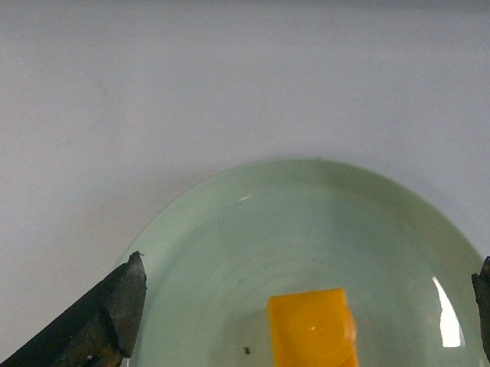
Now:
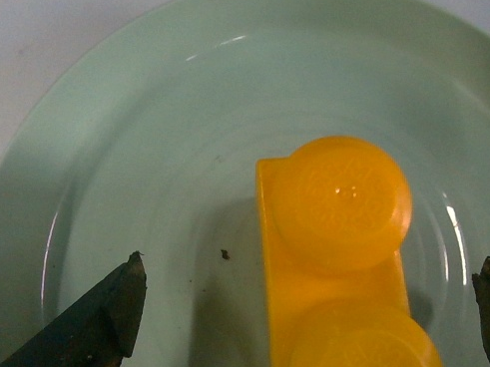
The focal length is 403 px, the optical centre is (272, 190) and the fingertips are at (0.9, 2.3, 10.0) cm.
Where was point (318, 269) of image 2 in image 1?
out of view
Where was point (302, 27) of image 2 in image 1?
[299, 186]
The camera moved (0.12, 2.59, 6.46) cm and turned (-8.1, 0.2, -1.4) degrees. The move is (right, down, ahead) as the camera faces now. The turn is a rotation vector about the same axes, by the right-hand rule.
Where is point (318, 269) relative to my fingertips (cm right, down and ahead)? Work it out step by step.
Same point in image 1: out of view, so can't triangulate
Estimated depth: about 8.0 cm
Right of the camera = (x - centre x) * depth / focal length = (318 - 272) * 8.0 / 403 = 0.9 cm
Down from the camera = (y - centre y) * depth / focal length = (269 - 190) * 8.0 / 403 = 1.6 cm
From the fingertips = (right, down, depth) - fingertips = (0.9, 1.6, 8.0) - (0.9, 2.3, 10.0) = (0.0, -0.7, -2.0) cm
Between the fingers? maybe
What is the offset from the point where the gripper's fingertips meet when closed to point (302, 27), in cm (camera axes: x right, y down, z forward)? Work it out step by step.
Same point in image 1: (299, 186)
Lens distortion: small
With the camera's turn undone = (299, 186) rotated by (8.1, -0.2, 1.4) degrees = (299, 129)
Parallax in y = 129 - 27 = 102 px
Pixels from centre = 129 - 190 = -61 px
Depth = (focal length * move down - pixels from centre * move ahead) / parallax = (403 * 2.59 - (-61) * 6.46) / 102 = (1043.77 - (-394.06)) / 102 = 1437.83 / 102 = 14.1 cm
Right of the camera = (x - centre x) * depth / focal length = (302 - 272) * 14.1 / 403 = 1.0 cm
Down from the camera = (y - centre y) * depth / focal length = (27 - 190) * 14.1 / 403 = -5.7 cm
From the fingertips = (right, down, depth) - fingertips = (1.0, -5.7, 14.1) - (0.9, 2.3, 10.0) = (0.1, -8.0, 4.1) cm
Between the fingers? no
